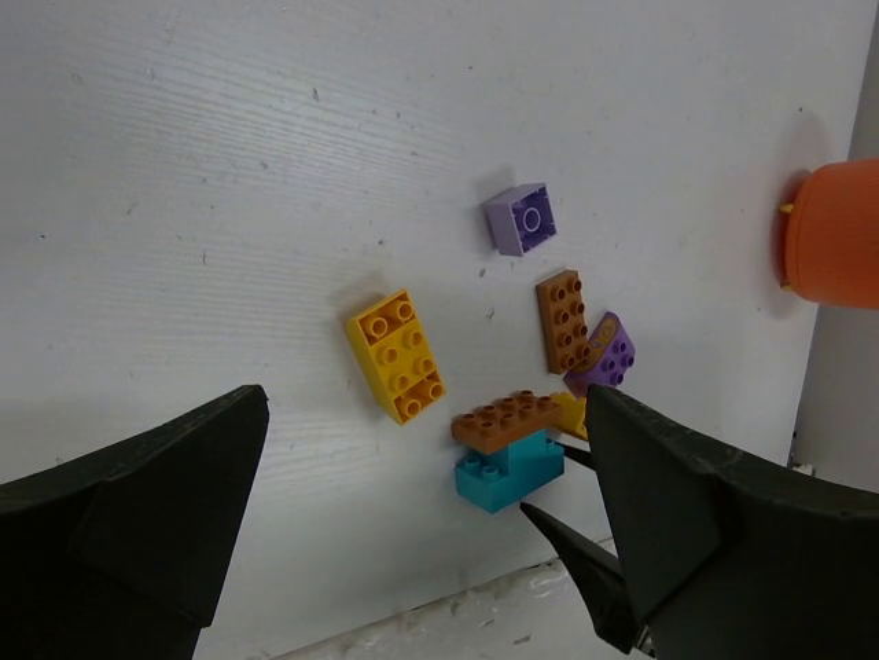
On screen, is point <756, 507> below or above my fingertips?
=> In the picture, point <756, 507> is below the fingertips.
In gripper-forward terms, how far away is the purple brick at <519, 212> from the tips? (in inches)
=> 6.4 inches forward.
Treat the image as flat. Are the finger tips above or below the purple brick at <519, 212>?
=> The finger tips appear below the purple brick at <519, 212> in the image.
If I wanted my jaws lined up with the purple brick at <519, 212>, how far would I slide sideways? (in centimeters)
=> My estimate is 4.9 centimeters right.
